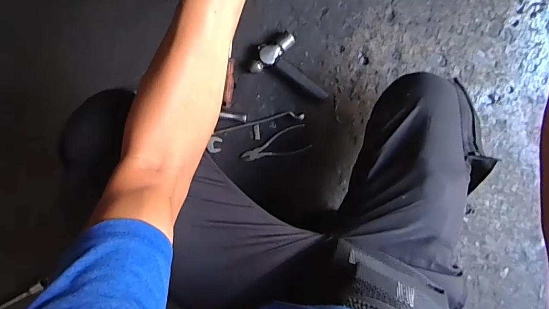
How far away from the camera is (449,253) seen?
1.726 ft

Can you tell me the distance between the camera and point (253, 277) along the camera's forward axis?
0.492 meters

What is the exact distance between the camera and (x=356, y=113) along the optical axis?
796 mm

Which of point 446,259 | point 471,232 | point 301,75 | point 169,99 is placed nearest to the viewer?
point 169,99

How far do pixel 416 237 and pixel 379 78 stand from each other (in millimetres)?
389

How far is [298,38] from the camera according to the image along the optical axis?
0.777 meters

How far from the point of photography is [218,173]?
0.497 metres

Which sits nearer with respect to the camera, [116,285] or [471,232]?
[116,285]

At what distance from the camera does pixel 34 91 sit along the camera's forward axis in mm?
913

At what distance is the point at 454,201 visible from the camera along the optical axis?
0.526m

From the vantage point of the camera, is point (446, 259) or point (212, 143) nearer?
point (446, 259)

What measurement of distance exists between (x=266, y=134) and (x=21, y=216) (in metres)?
0.655

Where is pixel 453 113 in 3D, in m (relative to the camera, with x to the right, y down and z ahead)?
(0.285, -0.065, 0.577)

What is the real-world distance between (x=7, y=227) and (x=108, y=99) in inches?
27.69

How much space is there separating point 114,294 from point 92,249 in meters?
0.043

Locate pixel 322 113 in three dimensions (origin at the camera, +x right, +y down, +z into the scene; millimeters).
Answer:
(104, -87, 776)

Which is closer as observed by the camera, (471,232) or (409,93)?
(409,93)

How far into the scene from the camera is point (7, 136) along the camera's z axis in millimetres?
880

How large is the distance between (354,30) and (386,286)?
0.546 meters

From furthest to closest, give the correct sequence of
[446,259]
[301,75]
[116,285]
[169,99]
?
[301,75]
[446,259]
[169,99]
[116,285]

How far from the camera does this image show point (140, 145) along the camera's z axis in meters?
0.355

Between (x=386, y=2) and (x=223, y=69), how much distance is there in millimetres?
527

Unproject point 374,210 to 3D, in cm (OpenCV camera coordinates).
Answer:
(14.4, 8.1, 52.7)
